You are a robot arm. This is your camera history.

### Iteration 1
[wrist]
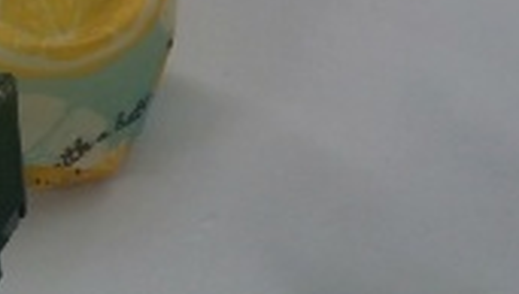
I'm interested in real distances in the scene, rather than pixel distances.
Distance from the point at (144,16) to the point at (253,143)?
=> Roughly 5.5 cm.
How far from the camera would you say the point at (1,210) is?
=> The depth is 8.5 cm.
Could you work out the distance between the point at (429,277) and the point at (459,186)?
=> The distance is about 2.4 cm.
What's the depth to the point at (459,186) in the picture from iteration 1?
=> Somewhere near 16.4 cm.

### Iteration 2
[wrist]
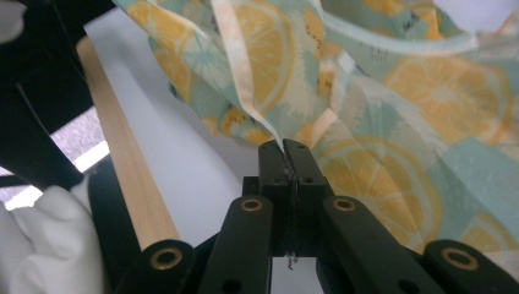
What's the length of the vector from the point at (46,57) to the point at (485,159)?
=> About 47.4 cm, straight-line.
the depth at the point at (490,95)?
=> That's 16.3 cm.
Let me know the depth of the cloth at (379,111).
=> Close to 16.8 cm.

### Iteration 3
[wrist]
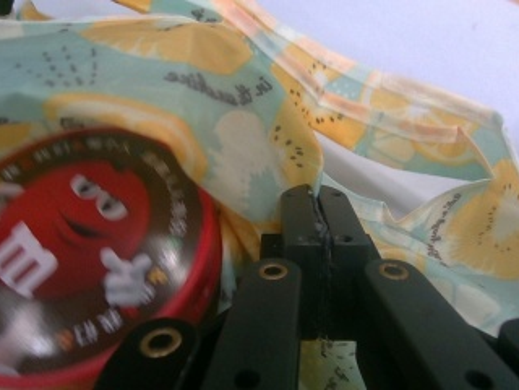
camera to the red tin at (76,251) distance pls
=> It's about 7.8 cm away.

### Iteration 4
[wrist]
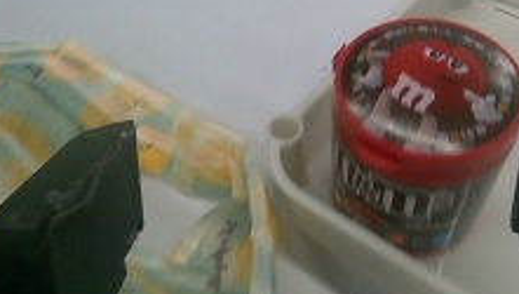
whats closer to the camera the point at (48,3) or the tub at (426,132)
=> The tub at (426,132) is nearer.
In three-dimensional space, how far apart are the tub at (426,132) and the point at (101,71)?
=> That's roughly 17.0 cm.
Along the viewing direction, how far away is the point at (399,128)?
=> About 15.7 cm from the camera.
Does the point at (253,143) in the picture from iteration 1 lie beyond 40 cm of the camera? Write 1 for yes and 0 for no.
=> 0
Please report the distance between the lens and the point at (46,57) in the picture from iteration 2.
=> 35.4 cm.
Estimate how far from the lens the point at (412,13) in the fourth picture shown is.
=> The depth is 26.1 cm.
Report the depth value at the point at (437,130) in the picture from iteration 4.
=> Its depth is about 15.5 cm.
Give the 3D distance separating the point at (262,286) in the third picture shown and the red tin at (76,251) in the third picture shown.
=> 4.2 cm
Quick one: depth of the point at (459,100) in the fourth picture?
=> Looks like 16.1 cm.
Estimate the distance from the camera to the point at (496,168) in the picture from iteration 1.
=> The point at (496,168) in the picture from iteration 1 sits about 16.6 cm away.
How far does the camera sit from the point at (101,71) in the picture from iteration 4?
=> Around 25.9 cm.
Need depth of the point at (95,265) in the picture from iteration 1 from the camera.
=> I'd estimate 15.5 cm.
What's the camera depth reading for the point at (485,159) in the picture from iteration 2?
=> It's 13.7 cm away.
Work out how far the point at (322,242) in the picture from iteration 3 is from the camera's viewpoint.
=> About 7.6 cm.
